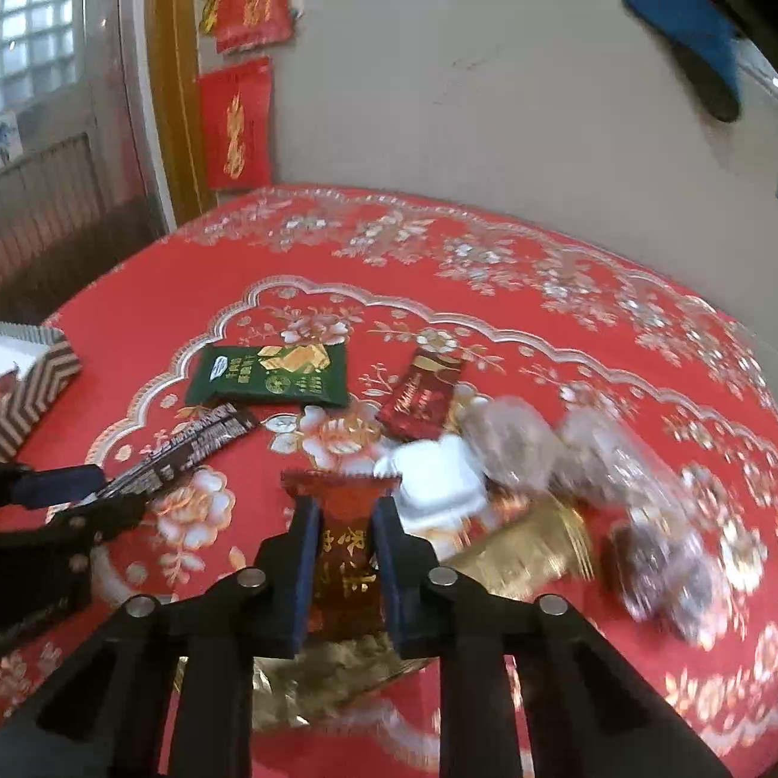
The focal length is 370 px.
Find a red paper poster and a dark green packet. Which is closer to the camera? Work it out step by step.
Red paper poster: at (248, 128), depth ≈ 49.5 cm
Dark green packet: at (307, 374), depth ≈ 21.9 cm
Comparison: 21.9 < 49.5
Closer to the camera: dark green packet
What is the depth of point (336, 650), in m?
0.109
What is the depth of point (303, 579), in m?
0.081
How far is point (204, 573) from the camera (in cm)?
15.0
